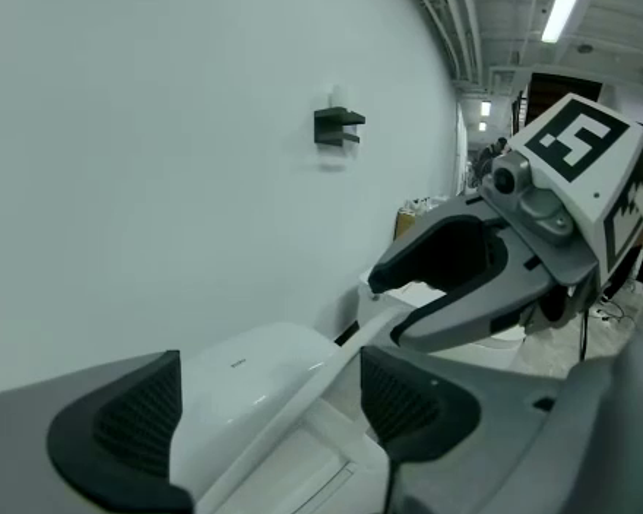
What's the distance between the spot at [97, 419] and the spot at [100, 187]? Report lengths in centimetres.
41.4 centimetres
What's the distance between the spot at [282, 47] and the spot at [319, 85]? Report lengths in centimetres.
18.0 centimetres
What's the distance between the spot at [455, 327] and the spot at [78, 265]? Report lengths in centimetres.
50.5 centimetres
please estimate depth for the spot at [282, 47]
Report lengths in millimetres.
450 millimetres
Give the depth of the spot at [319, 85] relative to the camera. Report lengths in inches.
23.8 inches
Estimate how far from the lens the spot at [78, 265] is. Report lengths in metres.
0.238 metres
